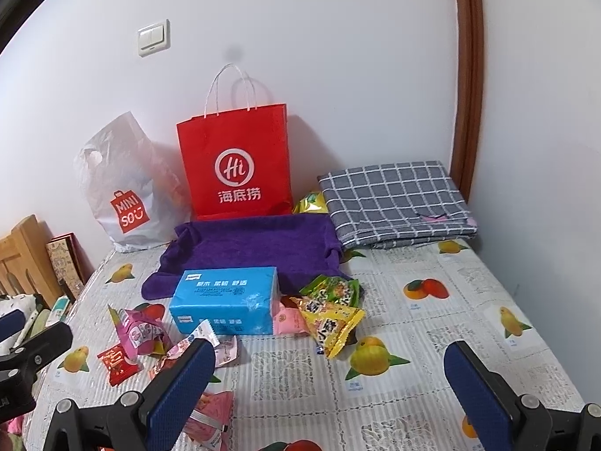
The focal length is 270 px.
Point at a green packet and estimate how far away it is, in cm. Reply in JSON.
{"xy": [332, 289], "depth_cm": 38.5}
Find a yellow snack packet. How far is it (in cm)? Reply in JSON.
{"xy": [330, 323], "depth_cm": 32.4}
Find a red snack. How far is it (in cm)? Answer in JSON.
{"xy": [119, 367], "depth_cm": 28.0}
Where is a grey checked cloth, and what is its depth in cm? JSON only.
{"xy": [389, 205], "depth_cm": 59.8}
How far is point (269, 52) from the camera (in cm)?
47.4
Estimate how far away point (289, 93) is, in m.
0.545
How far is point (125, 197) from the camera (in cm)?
46.2
